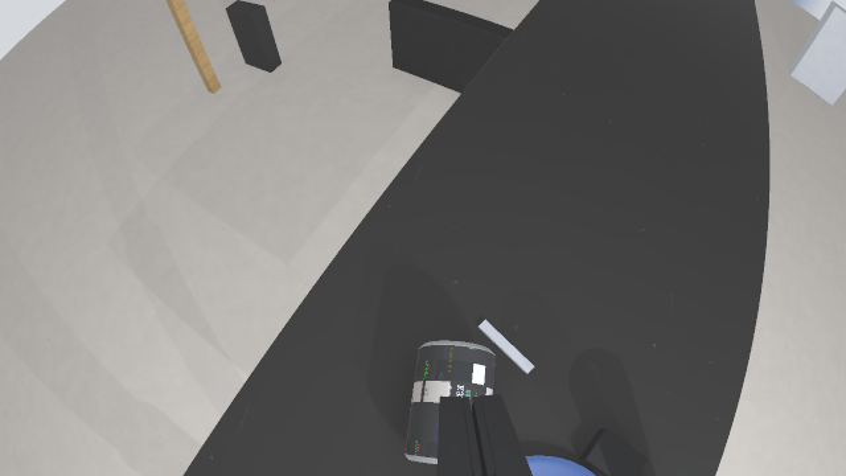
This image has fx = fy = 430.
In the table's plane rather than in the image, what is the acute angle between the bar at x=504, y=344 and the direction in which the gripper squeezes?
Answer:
approx. 48 degrees
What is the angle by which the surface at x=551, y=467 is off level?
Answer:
approx. 25 degrees
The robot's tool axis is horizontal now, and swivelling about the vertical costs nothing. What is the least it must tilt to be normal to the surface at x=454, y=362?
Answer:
approx. 85 degrees
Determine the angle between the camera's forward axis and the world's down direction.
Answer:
approx. 28 degrees
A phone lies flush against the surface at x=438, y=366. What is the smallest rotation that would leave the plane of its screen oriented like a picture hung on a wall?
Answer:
approx. 63 degrees
